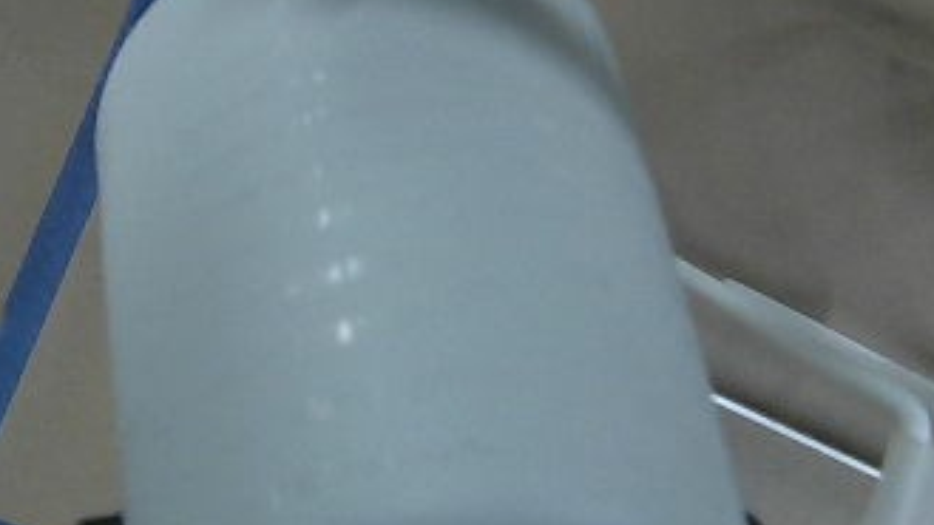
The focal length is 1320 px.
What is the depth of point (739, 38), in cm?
30.9
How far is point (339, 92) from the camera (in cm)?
13.7
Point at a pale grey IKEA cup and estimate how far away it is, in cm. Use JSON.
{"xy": [413, 361], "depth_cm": 11.9}
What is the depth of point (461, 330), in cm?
12.1
